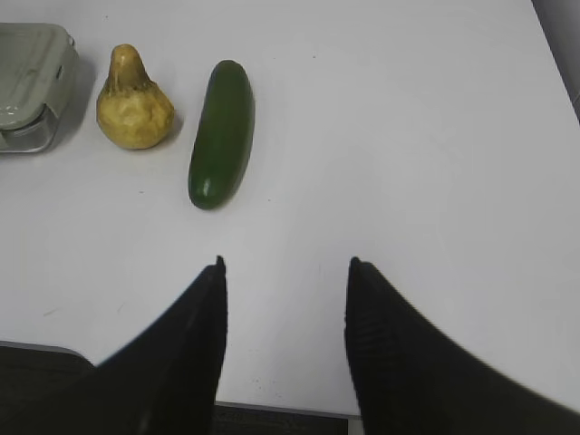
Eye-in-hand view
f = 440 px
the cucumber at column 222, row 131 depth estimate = 40 centimetres
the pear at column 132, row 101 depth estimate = 39 centimetres
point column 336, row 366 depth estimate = 33 centimetres
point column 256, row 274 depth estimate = 37 centimetres
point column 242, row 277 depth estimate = 37 centimetres
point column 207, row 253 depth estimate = 38 centimetres
